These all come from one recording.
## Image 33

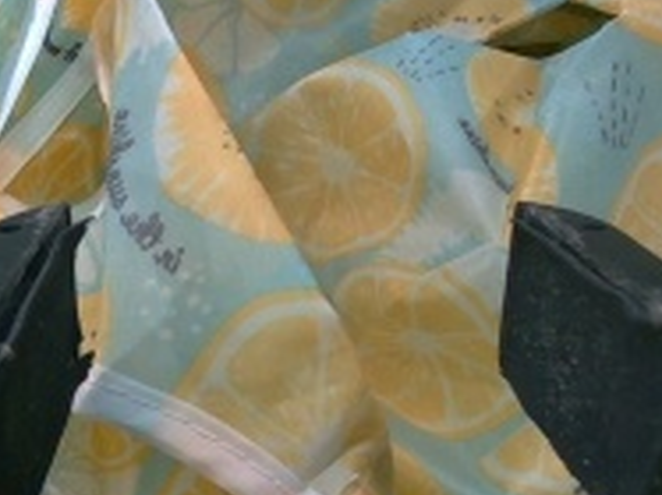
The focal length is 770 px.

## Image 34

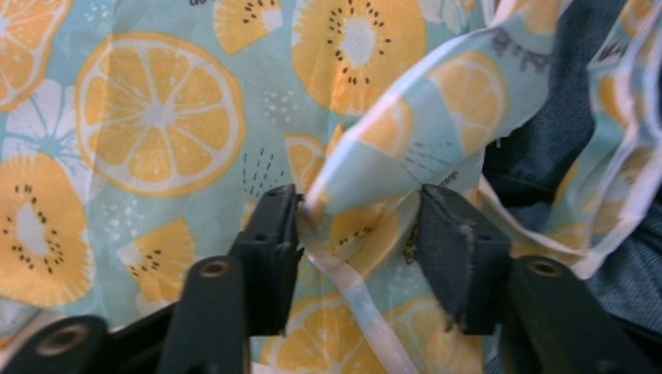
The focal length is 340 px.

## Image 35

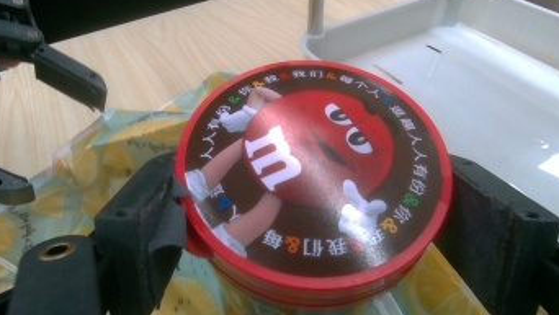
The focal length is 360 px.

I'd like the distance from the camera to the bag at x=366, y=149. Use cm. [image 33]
Looks like 18.3 centimetres.

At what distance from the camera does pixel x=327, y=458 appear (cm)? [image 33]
Around 12.1 centimetres.

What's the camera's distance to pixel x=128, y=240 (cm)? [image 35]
Estimated at 6.4 centimetres.

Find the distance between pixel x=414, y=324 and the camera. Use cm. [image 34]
Maybe 9.9 centimetres.

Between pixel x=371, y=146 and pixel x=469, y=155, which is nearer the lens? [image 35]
That's pixel x=371, y=146.

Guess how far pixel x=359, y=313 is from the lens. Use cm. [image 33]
It's roughly 17.7 centimetres from the lens.

